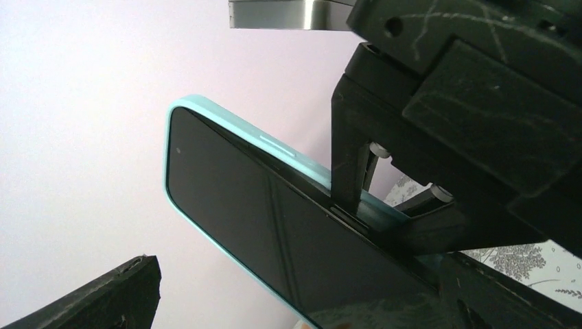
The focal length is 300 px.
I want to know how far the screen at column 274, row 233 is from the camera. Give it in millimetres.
132
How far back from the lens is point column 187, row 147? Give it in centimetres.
14.1
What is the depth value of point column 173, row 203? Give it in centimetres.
16.9
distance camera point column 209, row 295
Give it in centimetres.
41.0
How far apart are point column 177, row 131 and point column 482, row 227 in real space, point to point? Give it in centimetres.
12.6
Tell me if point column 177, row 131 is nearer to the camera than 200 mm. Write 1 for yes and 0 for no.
1
